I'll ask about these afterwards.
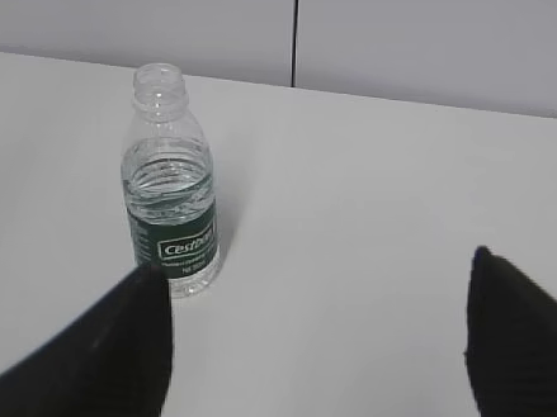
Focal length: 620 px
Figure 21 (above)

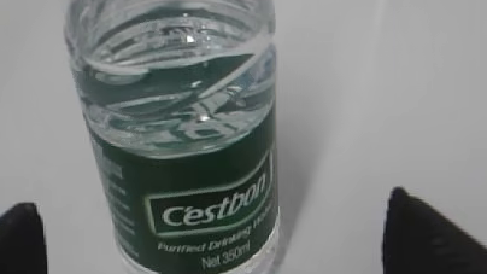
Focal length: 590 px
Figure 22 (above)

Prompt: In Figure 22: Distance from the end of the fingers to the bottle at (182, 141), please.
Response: I'd put it at 0.045 m.

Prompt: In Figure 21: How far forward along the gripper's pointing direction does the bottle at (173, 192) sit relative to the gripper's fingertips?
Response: 0.261 m forward.

